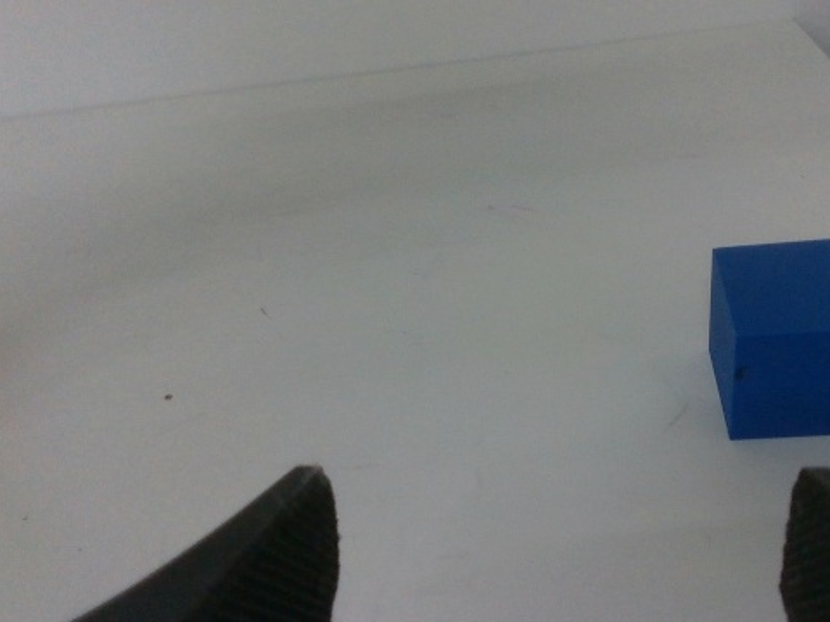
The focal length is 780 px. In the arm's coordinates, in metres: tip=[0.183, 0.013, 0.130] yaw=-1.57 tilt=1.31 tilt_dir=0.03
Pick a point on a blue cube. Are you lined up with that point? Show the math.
Blue cube: at (803, 337)
Going straight down, the gripper lands: below the picture
Error right in the picture ≈ 0.076 m
Error up in the picture ≈ 0.125 m
Picture right, in the arm's axes = (cos(yaw), sin(yaw)) = (cos(-1.57), sin(-1.57)) = (0.001, -1.000)
Picture up, in the arm's axes = (-sin(yaw), cos(yaw)) = (1.000, 0.001)
Move = error right · picture right + error up · picture up = 0.076 · (0.001, -1.000) + 0.125 · (1.000, 0.001) = (0.125, -0.076) m
Goal = tip + move = (0.183, 0.013) + (0.125, -0.076) = (0.308, -0.063) m
Distance to move = √(0.125² + (-0.076)²) = 0.146 m
Lined up (within 0.02 m)? 0.146 ≥ 0.02, so no
